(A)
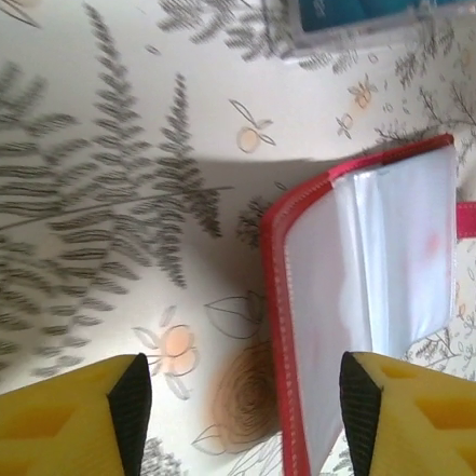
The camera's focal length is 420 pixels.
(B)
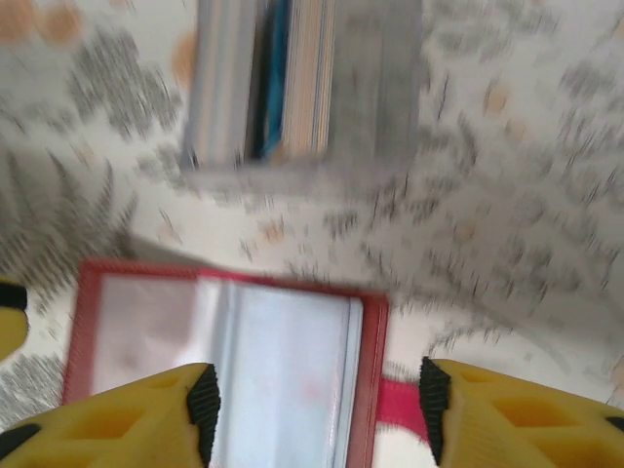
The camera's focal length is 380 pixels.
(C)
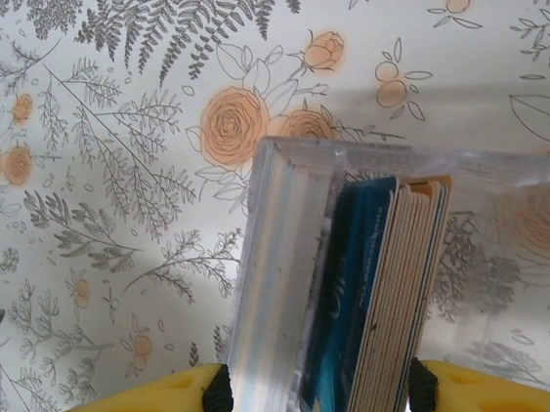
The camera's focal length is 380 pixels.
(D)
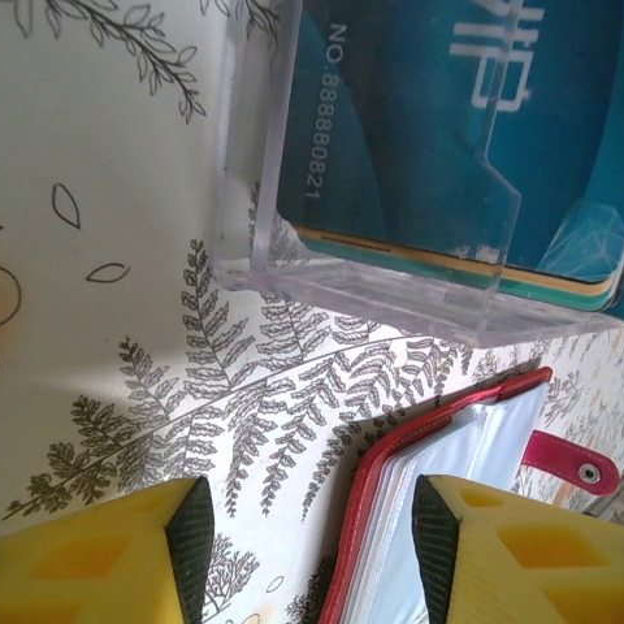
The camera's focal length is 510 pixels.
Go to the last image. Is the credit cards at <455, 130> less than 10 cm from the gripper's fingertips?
yes
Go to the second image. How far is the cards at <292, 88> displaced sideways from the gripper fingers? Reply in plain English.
Best guess: 0.9 cm to the left.
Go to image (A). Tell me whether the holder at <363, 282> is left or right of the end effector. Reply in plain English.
Right.
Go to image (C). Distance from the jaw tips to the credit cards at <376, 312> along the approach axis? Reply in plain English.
About 1.2 cm, forward only.
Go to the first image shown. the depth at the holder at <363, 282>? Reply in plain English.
I'd estimate 17.2 cm.
